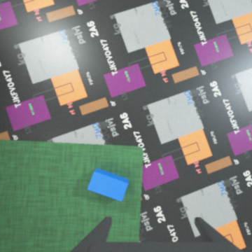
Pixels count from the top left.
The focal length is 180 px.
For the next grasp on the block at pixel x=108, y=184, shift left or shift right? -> Left.
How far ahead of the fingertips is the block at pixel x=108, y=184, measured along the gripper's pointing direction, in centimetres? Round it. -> 20 cm.
